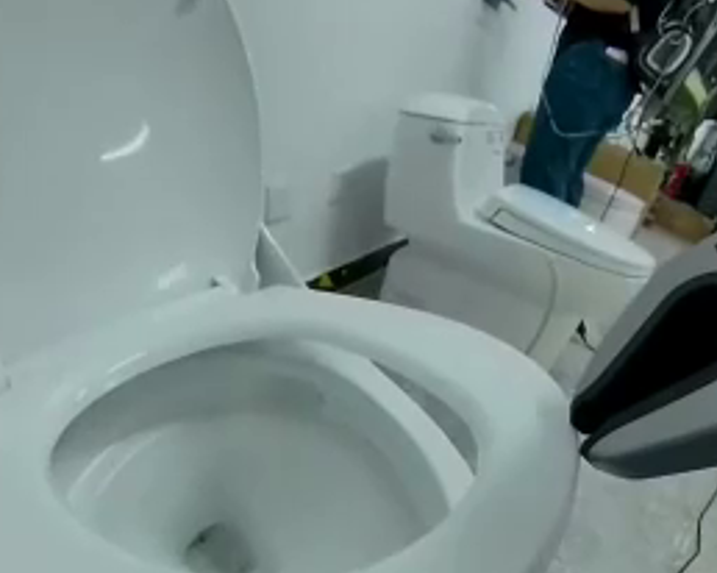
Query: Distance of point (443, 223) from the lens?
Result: 110.4cm or so.
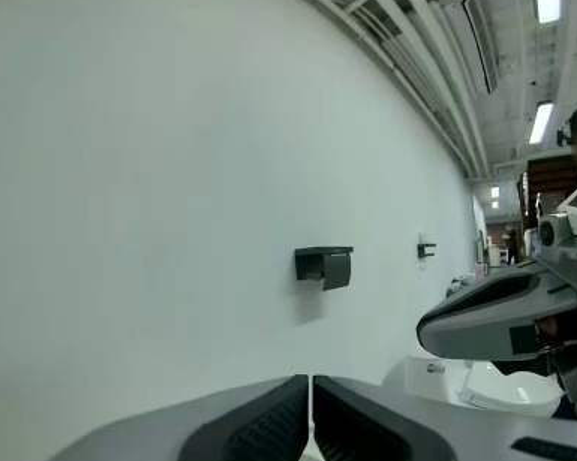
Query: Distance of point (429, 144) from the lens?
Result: 209.9cm or so.
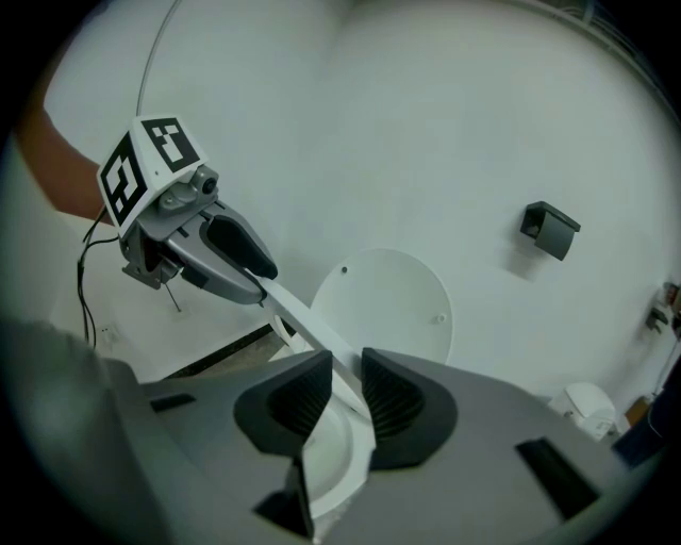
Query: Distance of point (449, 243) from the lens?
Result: 51.2cm or so.
